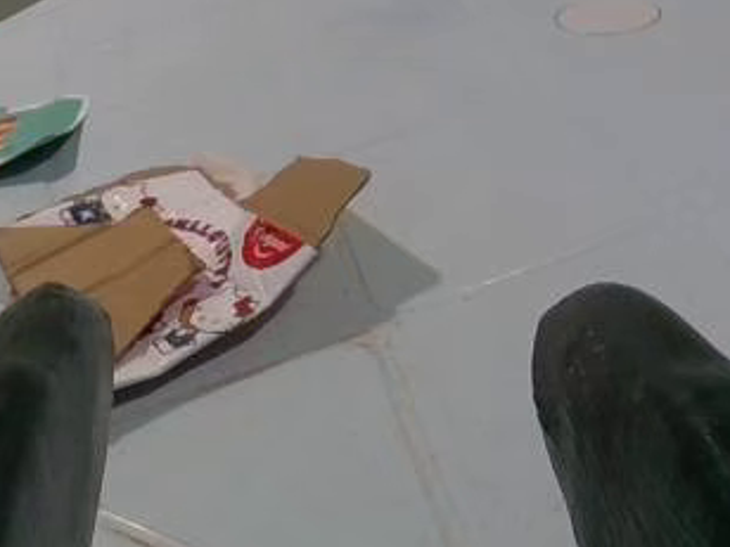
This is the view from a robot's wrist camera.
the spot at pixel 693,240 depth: 31 cm
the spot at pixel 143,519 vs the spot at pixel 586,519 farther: The spot at pixel 143,519
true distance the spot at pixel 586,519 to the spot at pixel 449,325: 20 cm
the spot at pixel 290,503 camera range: 24 cm
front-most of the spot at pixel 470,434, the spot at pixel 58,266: The spot at pixel 470,434
